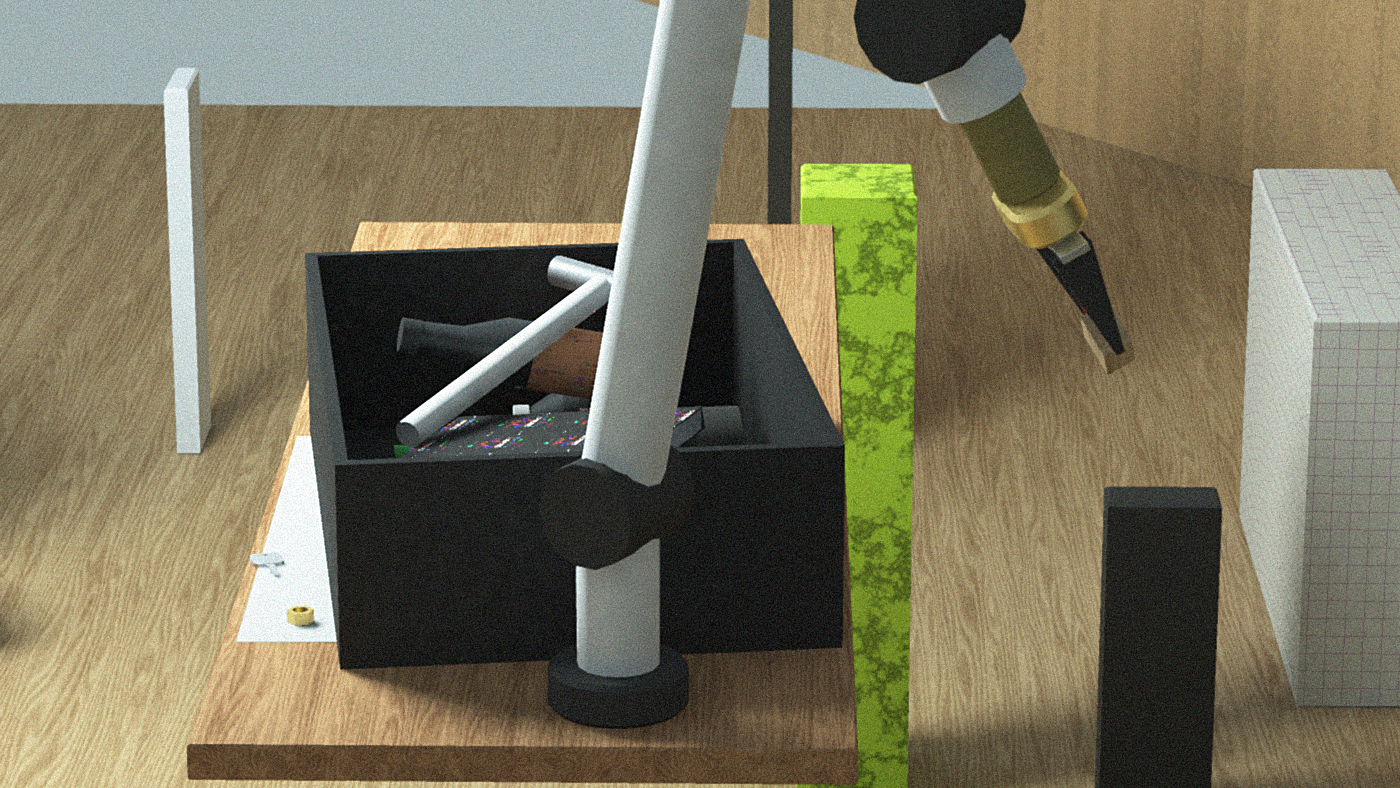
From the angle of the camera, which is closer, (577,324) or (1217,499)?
(577,324)

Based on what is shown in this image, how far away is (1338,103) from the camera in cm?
751.5

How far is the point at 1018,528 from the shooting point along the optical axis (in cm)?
602.7

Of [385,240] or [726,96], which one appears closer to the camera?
[726,96]

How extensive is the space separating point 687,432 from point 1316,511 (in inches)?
70.48

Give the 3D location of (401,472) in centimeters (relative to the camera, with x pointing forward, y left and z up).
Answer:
(343.0, 23.2, -6.1)

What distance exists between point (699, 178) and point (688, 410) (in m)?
0.533

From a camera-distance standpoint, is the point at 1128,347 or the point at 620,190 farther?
the point at 620,190

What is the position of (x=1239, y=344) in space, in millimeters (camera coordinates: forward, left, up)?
(6837, -835, 77)

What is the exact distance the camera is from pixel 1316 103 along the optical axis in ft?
24.797

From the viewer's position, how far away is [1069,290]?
3.095 metres

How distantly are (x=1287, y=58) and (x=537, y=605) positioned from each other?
4336 mm

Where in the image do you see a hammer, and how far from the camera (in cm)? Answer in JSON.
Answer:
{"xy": [515, 350], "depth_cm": 382.2}

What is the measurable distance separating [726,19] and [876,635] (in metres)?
1.981

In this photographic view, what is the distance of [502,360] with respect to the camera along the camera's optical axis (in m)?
3.807

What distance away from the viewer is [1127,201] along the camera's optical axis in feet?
25.038

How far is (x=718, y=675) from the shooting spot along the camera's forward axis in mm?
3463

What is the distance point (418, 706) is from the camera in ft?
11.156
